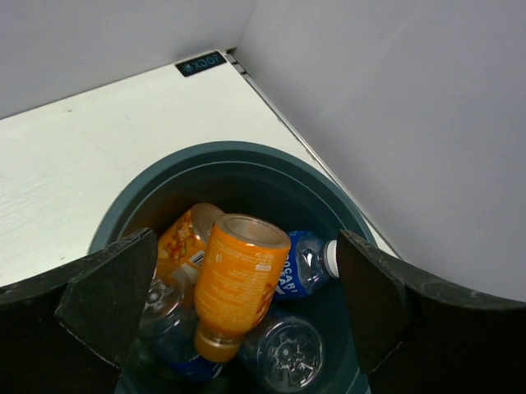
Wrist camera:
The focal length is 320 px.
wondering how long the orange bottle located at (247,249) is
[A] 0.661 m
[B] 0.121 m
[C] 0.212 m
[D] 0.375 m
B
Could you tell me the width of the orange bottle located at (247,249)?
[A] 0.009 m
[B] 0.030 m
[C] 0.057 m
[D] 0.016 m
C
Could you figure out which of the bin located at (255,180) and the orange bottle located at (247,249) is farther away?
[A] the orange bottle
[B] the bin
B
